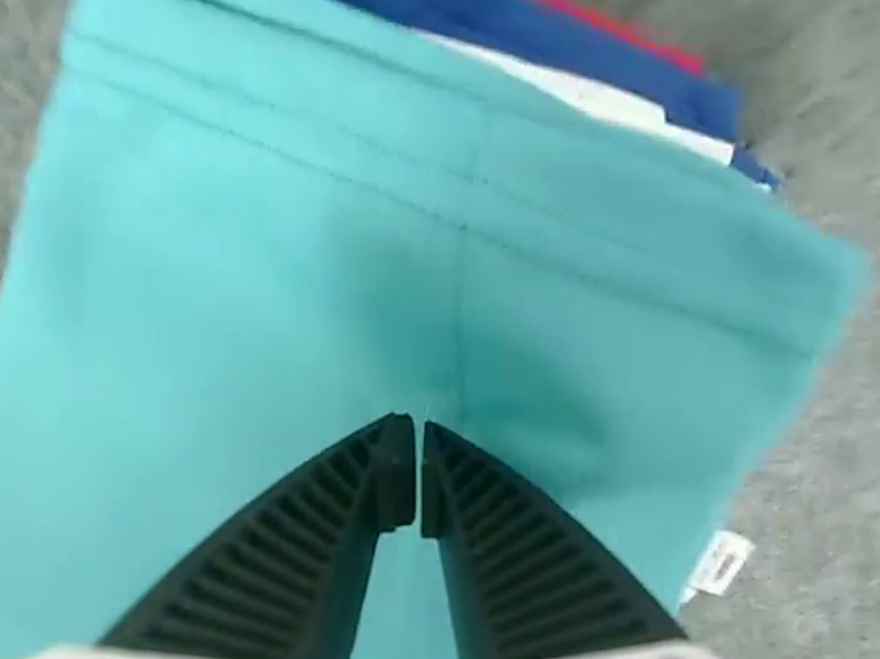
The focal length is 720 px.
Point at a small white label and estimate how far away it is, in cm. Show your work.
Pixel: (724, 559)
Opposite edges: (705, 592), (738, 535)
Size in pixels = √((738 − 705)² + (592 − 535)²) = 66 px
Actual size ≈ 2.3 cm
Distance = focal length × actual size / size in pixels = 720 × 2.3 / 66 = 25.1 cm
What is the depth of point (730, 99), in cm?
21.0
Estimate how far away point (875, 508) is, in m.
0.26
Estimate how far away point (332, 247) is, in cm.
15.4
